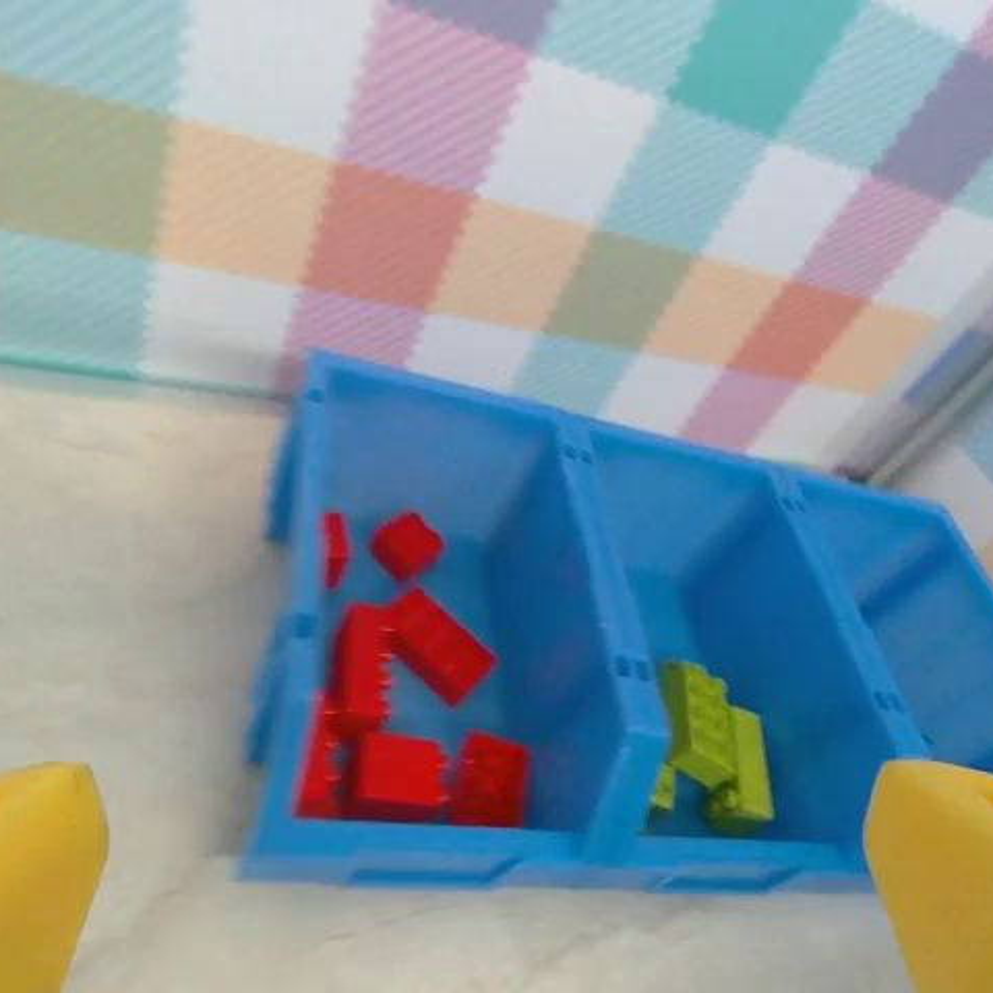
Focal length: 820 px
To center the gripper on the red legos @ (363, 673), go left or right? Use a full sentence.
To grasp the red legos @ (363, 673), the jaws have to slide left.

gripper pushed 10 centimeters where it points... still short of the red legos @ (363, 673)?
Yes.

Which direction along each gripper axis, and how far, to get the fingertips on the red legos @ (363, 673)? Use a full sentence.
Measured from the fingertips in the gripper's frame, the red legos @ (363, 673) lies 5.7 centimeters to the left, 17.9 centimeters down and 25.2 centimeters forward.

